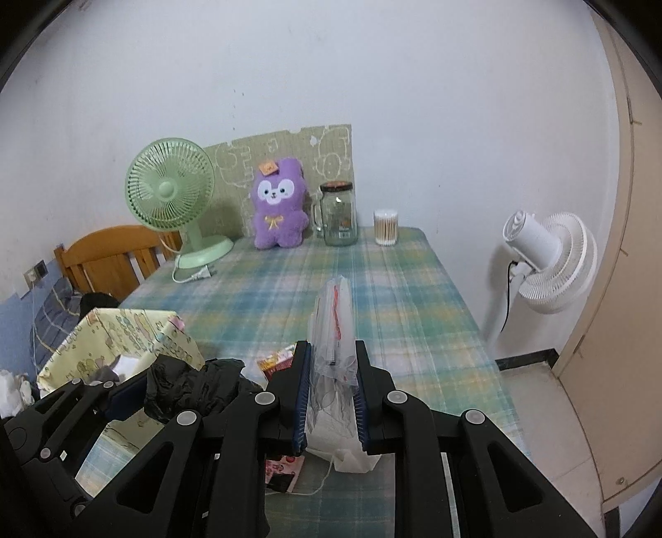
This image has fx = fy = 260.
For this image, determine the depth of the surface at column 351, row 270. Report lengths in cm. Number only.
48.4
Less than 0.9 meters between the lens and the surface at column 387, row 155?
Yes.
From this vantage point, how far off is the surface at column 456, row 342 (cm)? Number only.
29.8
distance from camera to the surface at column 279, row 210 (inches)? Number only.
22.3
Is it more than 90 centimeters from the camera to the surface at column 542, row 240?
No.
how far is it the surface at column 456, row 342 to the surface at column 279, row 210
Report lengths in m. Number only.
0.462
